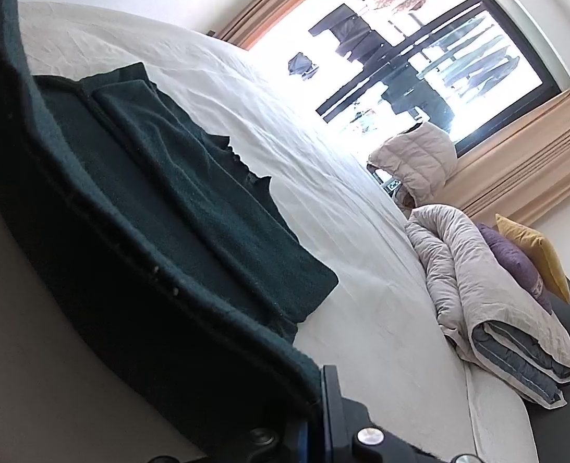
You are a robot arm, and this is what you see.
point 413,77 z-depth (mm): 2886
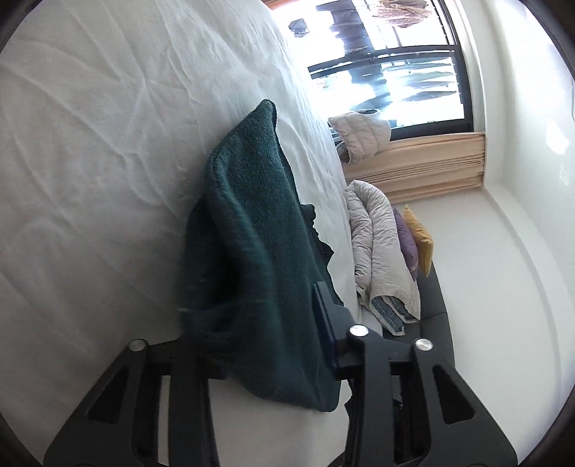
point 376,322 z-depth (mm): 1208
